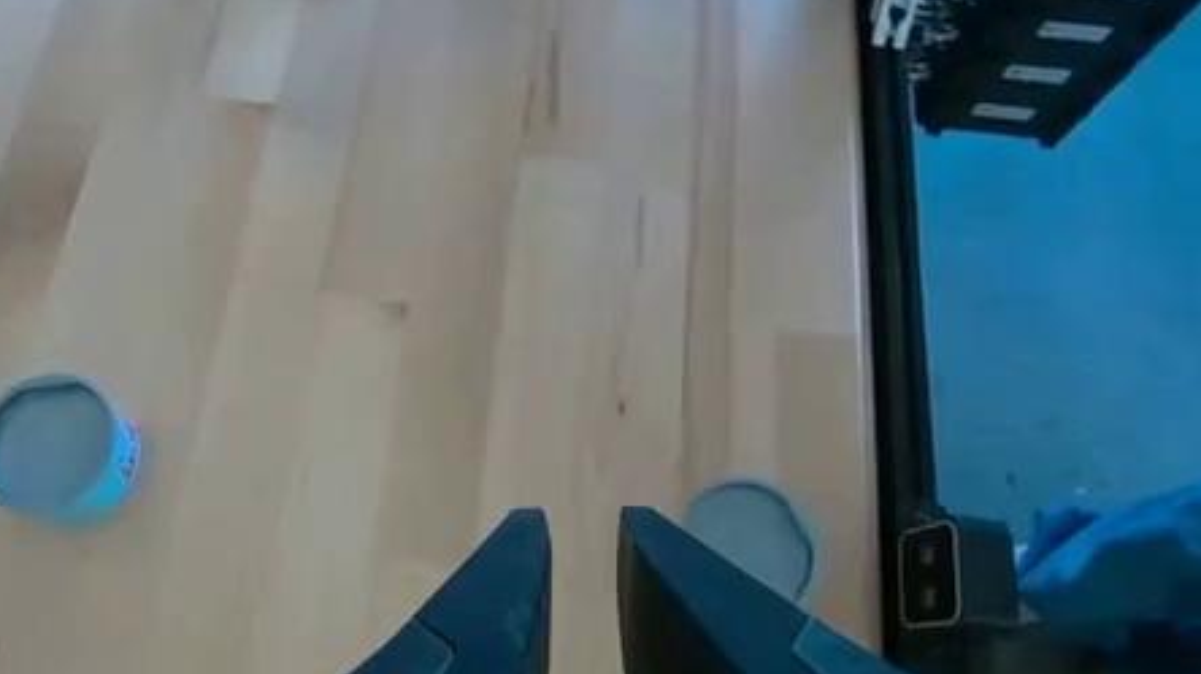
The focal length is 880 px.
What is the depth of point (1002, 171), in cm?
145.0
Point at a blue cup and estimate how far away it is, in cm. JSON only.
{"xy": [58, 450], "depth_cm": 39.8}
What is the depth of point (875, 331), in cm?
45.7
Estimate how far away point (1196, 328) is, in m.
1.359
